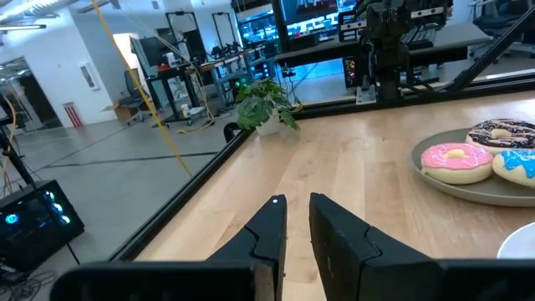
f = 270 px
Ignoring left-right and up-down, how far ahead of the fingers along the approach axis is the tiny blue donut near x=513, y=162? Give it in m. 0.190 meters.
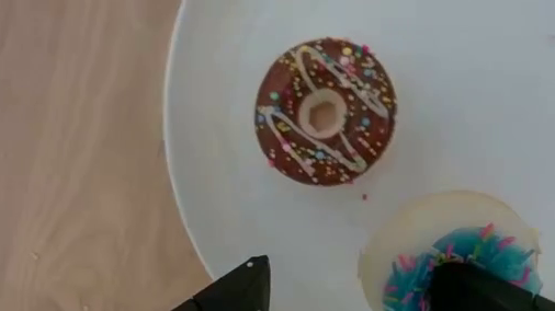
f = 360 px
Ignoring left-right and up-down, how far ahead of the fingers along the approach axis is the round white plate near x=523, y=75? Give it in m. 0.030 meters.
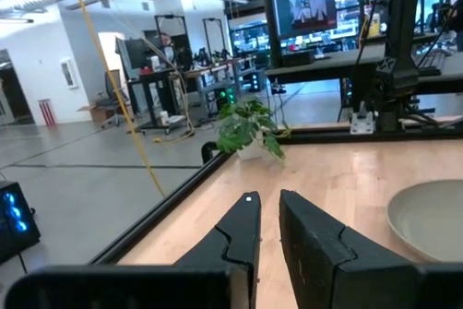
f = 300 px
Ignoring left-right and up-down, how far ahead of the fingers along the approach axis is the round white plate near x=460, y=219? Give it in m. 0.219 meters.
